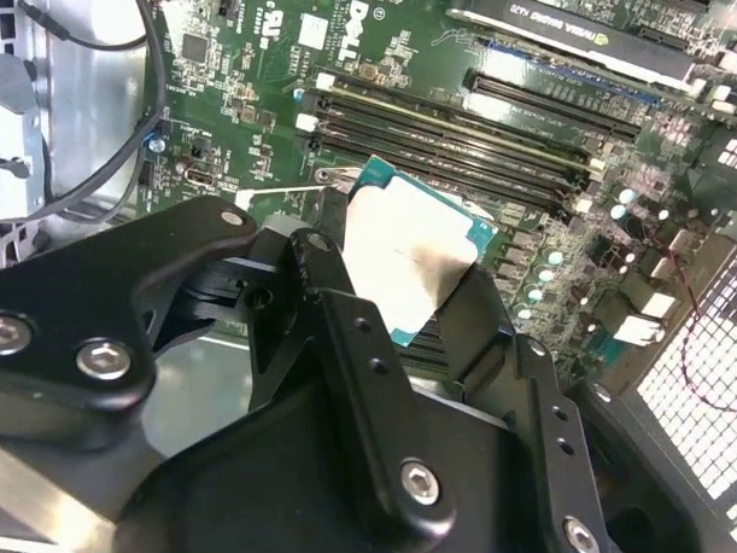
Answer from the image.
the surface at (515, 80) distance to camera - 23 centimetres
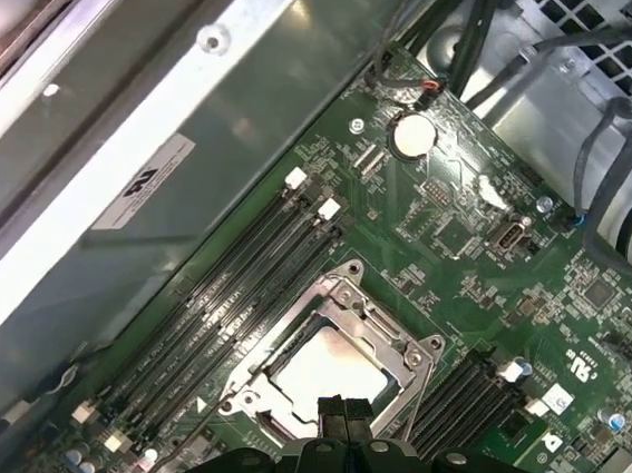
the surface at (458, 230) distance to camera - 22 centimetres
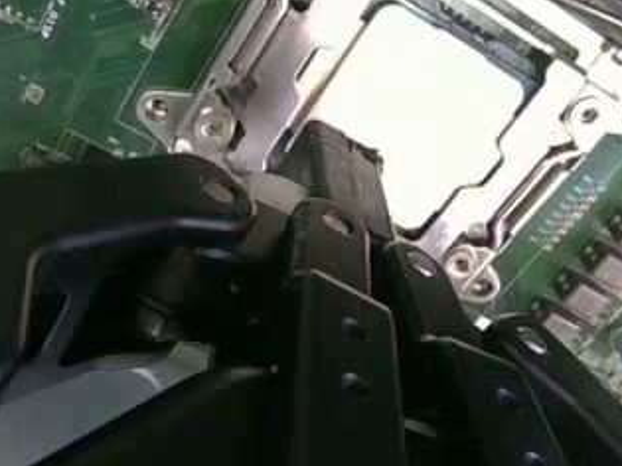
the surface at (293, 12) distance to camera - 16 centimetres
